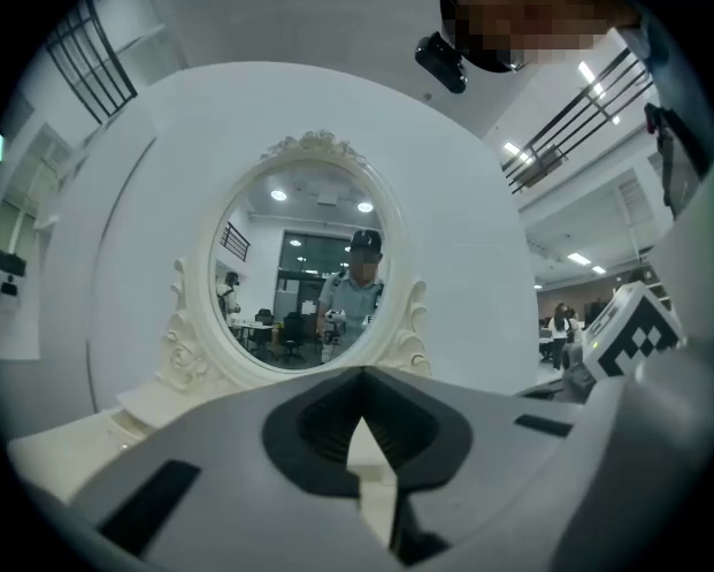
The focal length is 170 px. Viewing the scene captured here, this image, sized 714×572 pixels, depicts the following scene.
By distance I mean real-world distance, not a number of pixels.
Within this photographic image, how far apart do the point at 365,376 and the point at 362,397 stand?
0.015 m

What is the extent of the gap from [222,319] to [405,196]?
1.721 feet

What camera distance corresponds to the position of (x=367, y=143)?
1.451 ft

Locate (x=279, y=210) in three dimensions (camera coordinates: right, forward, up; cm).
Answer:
(-19.8, 40.3, 19.4)

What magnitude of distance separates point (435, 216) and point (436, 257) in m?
0.121

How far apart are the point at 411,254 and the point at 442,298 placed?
13.1cm

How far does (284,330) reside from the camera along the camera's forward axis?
1.154ft

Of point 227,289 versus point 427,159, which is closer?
point 227,289

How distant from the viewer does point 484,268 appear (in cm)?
43.1

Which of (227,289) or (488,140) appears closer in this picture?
(227,289)

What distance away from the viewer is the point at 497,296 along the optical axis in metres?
0.423

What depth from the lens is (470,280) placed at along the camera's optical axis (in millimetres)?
414

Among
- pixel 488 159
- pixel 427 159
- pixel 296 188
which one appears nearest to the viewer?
pixel 296 188

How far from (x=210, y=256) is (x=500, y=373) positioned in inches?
31.96

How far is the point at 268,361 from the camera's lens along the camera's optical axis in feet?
1.003

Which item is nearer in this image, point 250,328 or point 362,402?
point 362,402

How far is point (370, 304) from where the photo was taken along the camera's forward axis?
0.367 metres

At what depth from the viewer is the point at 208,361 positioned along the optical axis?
0.276 metres

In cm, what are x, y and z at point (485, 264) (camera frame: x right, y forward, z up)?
(37.7, 43.6, 6.3)

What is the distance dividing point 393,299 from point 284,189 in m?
0.399

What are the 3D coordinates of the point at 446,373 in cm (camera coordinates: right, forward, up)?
(21.0, 35.6, -20.7)

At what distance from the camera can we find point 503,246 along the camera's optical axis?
465 mm

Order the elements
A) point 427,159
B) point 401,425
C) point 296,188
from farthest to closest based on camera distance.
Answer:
point 427,159, point 296,188, point 401,425
